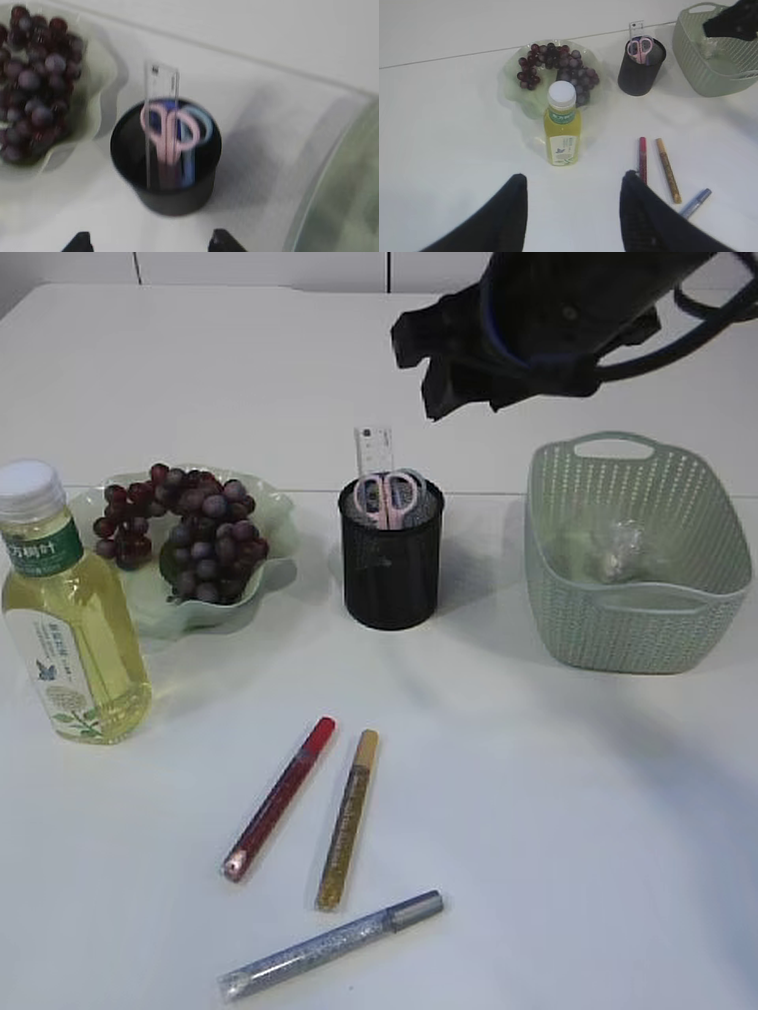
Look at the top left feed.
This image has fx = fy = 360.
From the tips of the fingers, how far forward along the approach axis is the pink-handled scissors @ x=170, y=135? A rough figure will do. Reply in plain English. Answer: Depth-wise, along the approach, the pink-handled scissors @ x=170, y=135 lies in front of the fingers by 17 cm.
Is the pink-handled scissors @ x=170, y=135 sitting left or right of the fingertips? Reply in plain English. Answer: To reach the pink-handled scissors @ x=170, y=135, the hand has to go right.
